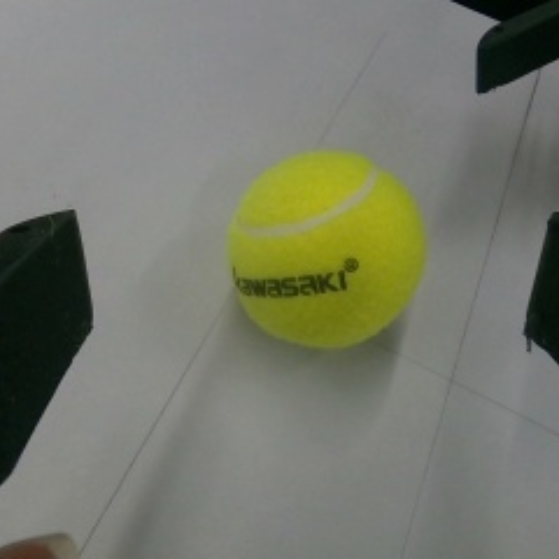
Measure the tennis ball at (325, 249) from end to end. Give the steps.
Actual size ≈ 6.2 cm
Opposite edges: (229, 249), (425, 249)
Size in pixels = 425 − 229 = 196 px
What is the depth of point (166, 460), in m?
0.166
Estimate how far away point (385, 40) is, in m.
0.298
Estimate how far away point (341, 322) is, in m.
0.153
